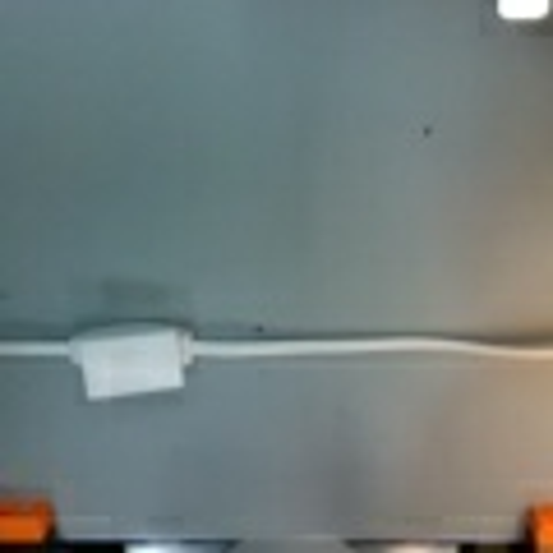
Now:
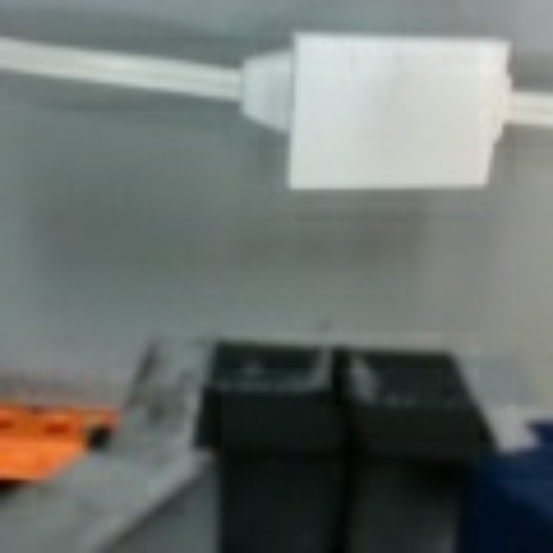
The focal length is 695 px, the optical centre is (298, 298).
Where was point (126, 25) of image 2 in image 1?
[15, 325]
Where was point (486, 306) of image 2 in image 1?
[215, 431]
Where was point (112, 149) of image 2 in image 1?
[16, 376]
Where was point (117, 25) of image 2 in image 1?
[11, 326]
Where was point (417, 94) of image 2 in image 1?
[135, 356]
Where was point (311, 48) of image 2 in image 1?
[85, 343]
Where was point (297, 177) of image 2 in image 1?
[90, 392]
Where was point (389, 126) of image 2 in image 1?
[126, 369]
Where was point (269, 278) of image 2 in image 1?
[103, 427]
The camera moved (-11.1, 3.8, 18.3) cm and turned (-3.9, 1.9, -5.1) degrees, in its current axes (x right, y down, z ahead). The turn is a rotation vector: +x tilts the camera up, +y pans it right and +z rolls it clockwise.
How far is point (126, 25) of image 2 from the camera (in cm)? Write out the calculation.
Same point in image 1: (15, 325)
Lens distortion: small
Corrected for the turn = (15, 325) rotated by (3.9, -1.9, 5.1) degrees = (-12, 251)
Parallax in y = 251 - 25 = 226 px
Pixels from centre = 251 - 298 = -47 px
Depth = (focal length × move down - pixels from centre × move ahead) / parallax = (695 × 3.8 - (-47) × 18.3) / 226 = (2641 - (-860.1)) / 226 = 3501.1 / 226 = 15.5 cm
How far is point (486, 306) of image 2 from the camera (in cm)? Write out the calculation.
Same point in image 1: (215, 431)
Lens distortion: small
Corrected for the turn = (215, 431) rotated by (3.9, -1.9, 5.1) degrees = (183, 374)
Parallax in x = 183 - 486 = -303 px
Pixels from centre = 183 - 298 = -115 px
Depth = (focal length × move right - pixels from centre × move ahead) / parallax = (695 × (-11.1) - (-115) × 18.3) / (-303) = (-7714.5 - (-2104.5)) / (-303) = -5610 / (-303) = 18.5 cm
